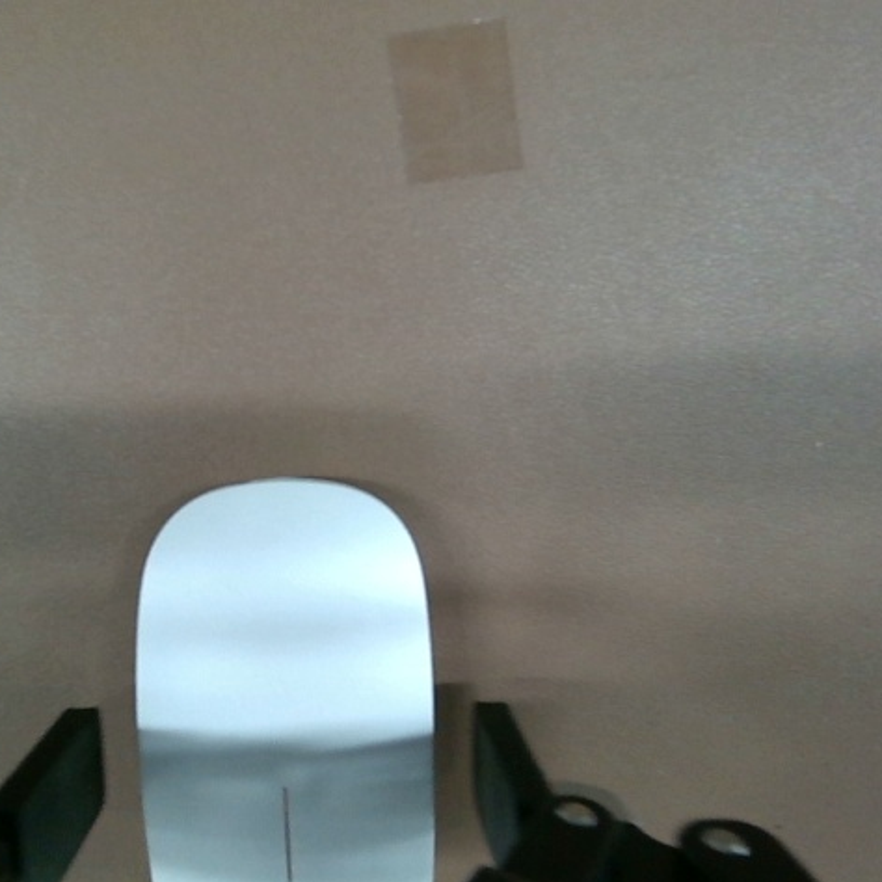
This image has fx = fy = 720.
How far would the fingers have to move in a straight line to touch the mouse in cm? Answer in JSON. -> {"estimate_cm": 3.4}
